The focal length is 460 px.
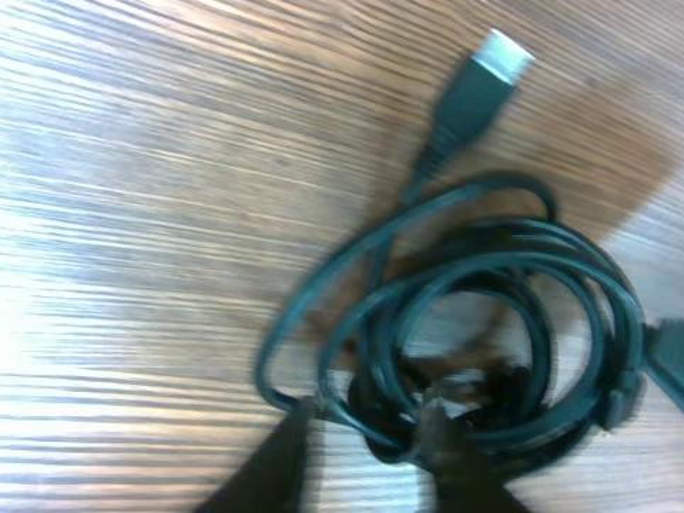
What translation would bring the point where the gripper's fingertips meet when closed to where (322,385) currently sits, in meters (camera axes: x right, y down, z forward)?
(-0.014, 0.022, 0.106)

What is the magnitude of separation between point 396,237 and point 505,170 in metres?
0.056

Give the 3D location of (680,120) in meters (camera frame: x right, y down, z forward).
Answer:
(0.165, -0.067, 0.213)

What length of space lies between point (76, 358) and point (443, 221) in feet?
0.488

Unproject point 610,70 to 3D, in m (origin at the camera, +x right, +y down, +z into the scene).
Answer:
(0.116, -0.080, 0.191)

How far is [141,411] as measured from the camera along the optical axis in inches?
7.32

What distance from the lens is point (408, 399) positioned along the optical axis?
7.48 inches

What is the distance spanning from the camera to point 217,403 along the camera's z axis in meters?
0.195

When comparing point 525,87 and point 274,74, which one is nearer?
point 274,74

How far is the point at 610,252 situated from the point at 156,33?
0.740 feet

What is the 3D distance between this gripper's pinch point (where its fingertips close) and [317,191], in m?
0.098

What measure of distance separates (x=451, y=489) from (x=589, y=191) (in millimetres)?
187

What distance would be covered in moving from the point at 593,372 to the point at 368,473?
0.124 metres

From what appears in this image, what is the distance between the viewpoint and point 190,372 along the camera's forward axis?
186 mm

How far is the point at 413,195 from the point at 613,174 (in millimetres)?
106

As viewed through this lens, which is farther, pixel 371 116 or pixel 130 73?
pixel 371 116

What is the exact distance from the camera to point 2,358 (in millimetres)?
163

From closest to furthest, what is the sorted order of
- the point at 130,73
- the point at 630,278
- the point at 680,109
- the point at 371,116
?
the point at 130,73 → the point at 371,116 → the point at 680,109 → the point at 630,278

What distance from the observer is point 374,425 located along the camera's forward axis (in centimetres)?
19.2

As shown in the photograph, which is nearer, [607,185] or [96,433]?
[96,433]

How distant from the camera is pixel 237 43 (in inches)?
5.78

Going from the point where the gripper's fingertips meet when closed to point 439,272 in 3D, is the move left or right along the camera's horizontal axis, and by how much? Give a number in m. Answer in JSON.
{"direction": "right", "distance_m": 0.032}

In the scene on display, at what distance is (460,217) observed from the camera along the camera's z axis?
196mm

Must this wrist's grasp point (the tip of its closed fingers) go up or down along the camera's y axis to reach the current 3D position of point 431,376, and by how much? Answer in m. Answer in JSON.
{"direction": "down", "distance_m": 0.026}

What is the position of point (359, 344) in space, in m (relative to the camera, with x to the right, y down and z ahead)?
(0.008, 0.036, 0.192)

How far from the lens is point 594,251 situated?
187 millimetres

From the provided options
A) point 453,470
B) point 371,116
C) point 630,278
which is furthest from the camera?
point 630,278
